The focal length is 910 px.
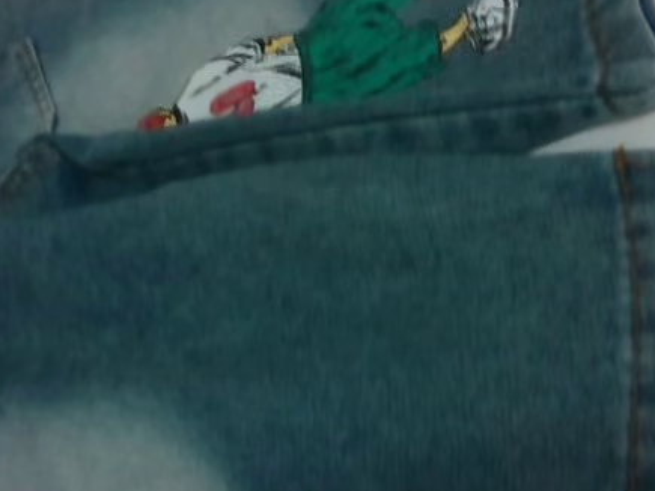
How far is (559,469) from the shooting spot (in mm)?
191

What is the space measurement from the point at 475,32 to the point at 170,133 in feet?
0.317

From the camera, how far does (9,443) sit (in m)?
0.271

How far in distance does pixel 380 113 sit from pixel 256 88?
0.055 m

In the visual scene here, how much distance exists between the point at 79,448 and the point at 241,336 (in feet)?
0.191

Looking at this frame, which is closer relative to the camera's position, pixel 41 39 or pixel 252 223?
pixel 252 223

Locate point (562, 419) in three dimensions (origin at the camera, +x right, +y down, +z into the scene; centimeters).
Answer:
(5.1, 3.8, 19.5)

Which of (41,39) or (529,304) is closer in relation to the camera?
(529,304)

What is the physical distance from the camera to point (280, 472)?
0.223 metres

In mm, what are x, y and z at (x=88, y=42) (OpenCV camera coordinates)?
(-89, -75, 347)

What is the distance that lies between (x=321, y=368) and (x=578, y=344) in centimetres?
6.5

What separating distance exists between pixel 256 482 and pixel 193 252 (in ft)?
0.232

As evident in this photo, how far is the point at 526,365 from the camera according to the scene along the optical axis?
0.668 feet

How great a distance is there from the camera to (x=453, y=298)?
21.9cm

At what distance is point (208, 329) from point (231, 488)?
0.148 feet

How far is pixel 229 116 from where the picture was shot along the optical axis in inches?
10.82

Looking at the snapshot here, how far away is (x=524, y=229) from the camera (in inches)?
8.58

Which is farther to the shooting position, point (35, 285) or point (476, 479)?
point (35, 285)

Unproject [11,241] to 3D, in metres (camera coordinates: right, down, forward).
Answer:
(-0.100, -0.001, 0.296)

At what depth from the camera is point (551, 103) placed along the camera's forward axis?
0.749 feet

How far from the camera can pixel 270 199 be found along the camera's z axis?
257mm
